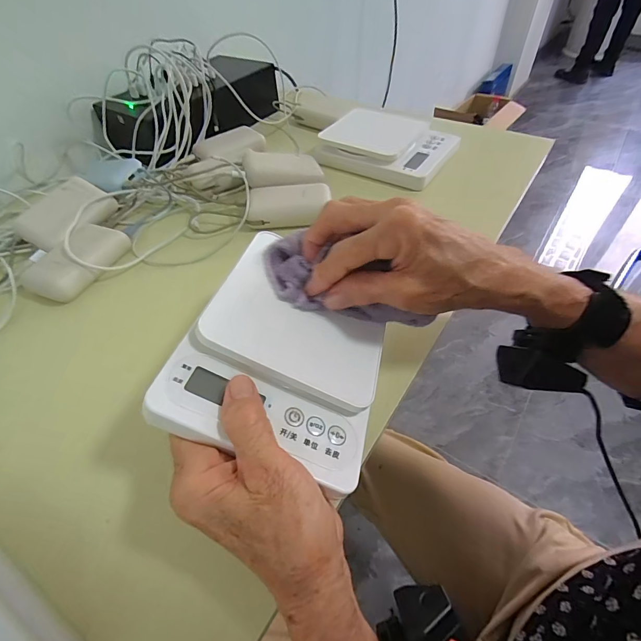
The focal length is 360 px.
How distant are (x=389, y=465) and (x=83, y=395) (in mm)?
415

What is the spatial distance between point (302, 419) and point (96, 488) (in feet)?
0.498

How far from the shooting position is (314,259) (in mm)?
273

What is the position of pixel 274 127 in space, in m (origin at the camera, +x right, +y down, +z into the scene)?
(-0.080, -0.335, 0.617)

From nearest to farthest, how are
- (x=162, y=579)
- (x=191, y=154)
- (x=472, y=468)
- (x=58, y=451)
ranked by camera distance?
(x=162, y=579) → (x=58, y=451) → (x=191, y=154) → (x=472, y=468)

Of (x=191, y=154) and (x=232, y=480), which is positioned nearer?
(x=232, y=480)

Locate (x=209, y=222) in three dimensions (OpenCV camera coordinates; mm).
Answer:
(-138, -122, 444)

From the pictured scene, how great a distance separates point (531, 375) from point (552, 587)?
237 mm

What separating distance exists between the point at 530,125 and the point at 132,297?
103.24 inches

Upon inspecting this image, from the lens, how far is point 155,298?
376 mm

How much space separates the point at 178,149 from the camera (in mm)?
534

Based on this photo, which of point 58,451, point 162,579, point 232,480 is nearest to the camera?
point 232,480

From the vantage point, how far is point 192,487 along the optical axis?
0.181 m

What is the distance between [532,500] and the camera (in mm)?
913

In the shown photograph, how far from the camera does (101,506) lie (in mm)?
241

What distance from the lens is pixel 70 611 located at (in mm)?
206

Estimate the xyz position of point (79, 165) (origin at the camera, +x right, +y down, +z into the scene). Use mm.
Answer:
(-386, -249, 568)

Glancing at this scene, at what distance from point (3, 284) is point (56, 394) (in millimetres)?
185

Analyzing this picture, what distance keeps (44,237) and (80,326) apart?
14.4cm

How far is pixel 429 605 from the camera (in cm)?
20.6

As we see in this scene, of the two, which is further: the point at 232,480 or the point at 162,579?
the point at 162,579

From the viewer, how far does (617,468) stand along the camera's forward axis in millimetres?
954
